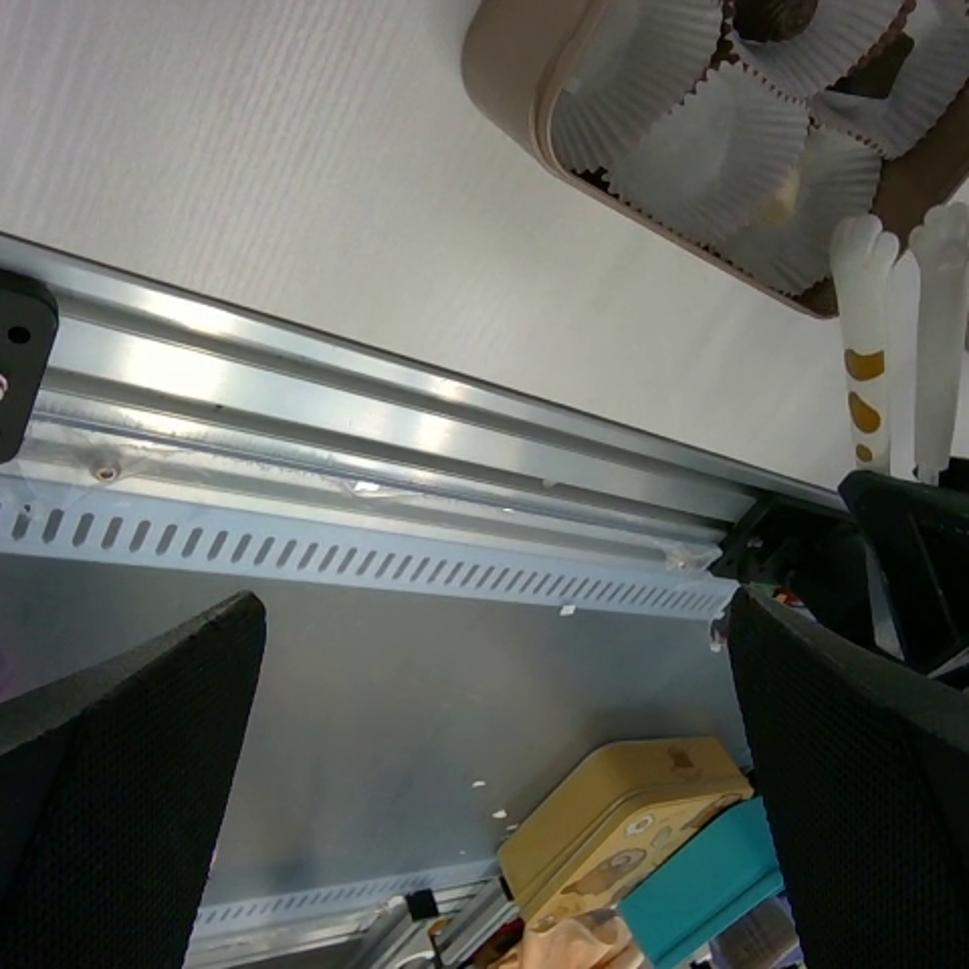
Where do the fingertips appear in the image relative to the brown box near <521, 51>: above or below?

below

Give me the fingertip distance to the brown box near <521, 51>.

6.5 in

